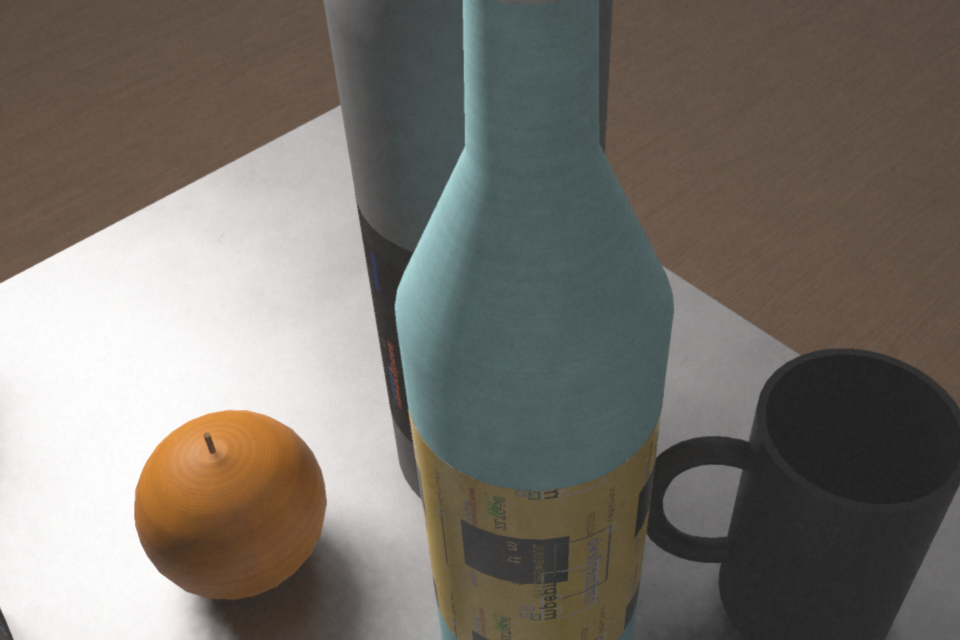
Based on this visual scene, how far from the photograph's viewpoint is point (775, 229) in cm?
161.9

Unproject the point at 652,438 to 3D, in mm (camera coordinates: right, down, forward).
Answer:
(50, 34, 309)

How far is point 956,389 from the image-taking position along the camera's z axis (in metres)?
1.39

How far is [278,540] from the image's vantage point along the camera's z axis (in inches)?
16.02

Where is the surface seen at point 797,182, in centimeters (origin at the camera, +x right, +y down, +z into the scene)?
(49.9, -21.6, 169.2)

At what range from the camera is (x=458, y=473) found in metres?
0.30

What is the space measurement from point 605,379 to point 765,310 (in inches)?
50.77

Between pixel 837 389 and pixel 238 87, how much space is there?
1.71m

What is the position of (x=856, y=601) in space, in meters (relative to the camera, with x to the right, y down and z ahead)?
(0.130, 0.098, 0.373)

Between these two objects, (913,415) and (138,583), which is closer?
(913,415)

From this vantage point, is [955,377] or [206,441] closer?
[206,441]

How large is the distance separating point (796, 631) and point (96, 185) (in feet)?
5.22

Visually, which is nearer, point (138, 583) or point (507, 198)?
point (507, 198)

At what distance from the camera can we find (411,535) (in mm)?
461

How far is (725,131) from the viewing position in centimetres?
179.0

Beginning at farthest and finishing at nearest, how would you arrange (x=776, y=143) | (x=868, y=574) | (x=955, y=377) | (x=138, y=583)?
1. (x=776, y=143)
2. (x=955, y=377)
3. (x=138, y=583)
4. (x=868, y=574)

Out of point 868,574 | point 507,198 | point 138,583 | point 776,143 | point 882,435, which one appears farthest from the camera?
point 776,143

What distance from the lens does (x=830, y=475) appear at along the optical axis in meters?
0.43

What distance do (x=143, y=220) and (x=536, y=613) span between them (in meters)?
0.37

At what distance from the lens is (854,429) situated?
405 millimetres

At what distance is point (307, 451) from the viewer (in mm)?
432

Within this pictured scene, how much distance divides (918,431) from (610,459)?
149 mm

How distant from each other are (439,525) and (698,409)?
0.667 ft
